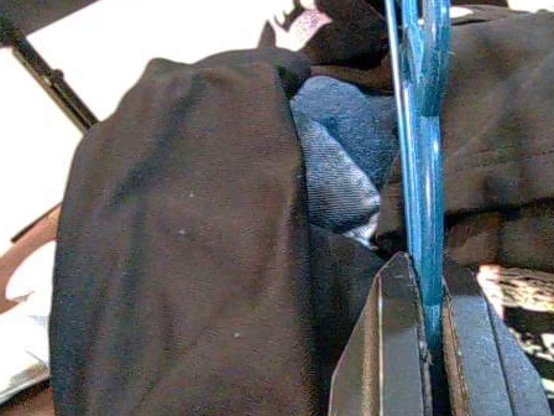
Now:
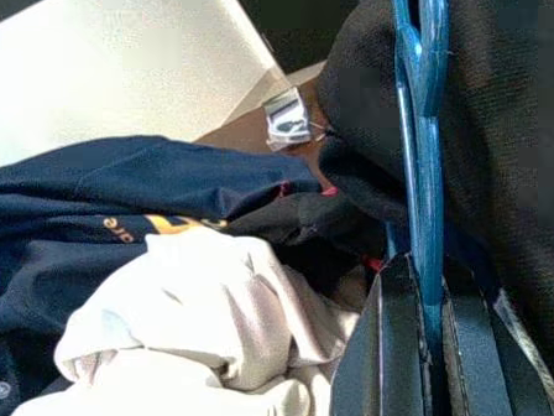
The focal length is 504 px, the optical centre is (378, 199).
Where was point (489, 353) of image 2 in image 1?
on the gripper
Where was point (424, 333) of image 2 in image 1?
on the gripper
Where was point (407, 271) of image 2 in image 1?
on the gripper
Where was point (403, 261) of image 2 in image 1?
on the gripper
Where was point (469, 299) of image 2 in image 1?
on the gripper
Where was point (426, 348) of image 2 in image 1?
on the gripper
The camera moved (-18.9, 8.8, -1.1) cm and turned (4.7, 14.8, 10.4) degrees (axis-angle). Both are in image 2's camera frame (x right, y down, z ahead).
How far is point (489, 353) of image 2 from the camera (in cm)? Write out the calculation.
Same point in image 1: it moves with the camera, so can't triangulate
Depth: about 7.5 cm
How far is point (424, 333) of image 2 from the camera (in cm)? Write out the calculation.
Same point in image 1: it moves with the camera, so can't triangulate
Depth: about 8.1 cm
